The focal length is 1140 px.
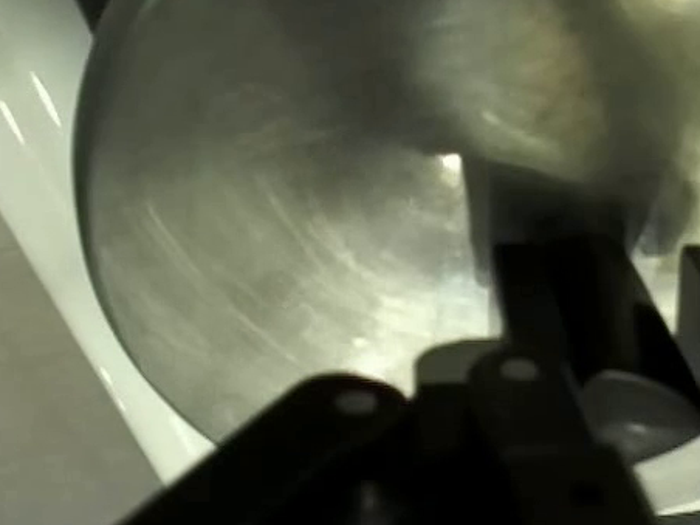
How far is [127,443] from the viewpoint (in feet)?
6.495

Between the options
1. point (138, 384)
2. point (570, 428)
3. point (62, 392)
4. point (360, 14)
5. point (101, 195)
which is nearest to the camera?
point (570, 428)

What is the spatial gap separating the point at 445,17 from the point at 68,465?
6.479ft

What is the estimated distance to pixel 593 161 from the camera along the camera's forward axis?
153 mm

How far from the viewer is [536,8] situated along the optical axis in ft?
0.455

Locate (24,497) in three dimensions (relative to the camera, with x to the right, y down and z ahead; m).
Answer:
(-0.570, 0.411, 2.077)

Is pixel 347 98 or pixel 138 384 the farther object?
pixel 138 384

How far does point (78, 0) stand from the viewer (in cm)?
26.3

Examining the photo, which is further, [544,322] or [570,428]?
[544,322]

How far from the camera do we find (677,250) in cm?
16.4

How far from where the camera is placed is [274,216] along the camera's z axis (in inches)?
6.31

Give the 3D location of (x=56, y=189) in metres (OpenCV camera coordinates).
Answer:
(-0.077, -0.020, 0.303)

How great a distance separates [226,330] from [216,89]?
1.70 inches

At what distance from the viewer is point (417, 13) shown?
139 millimetres

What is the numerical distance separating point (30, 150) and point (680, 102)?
0.636ft

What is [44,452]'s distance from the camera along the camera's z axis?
1.991 metres

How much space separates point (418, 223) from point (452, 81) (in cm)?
2.4

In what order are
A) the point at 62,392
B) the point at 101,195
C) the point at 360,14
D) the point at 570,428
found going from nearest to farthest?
the point at 570,428
the point at 360,14
the point at 101,195
the point at 62,392

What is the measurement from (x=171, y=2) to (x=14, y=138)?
16.4 cm

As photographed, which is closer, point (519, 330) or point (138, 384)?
point (519, 330)

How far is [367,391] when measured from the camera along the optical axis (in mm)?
123

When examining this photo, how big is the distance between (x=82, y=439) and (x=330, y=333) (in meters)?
1.868

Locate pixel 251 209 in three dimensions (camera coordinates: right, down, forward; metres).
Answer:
(-0.014, -0.007, 0.160)
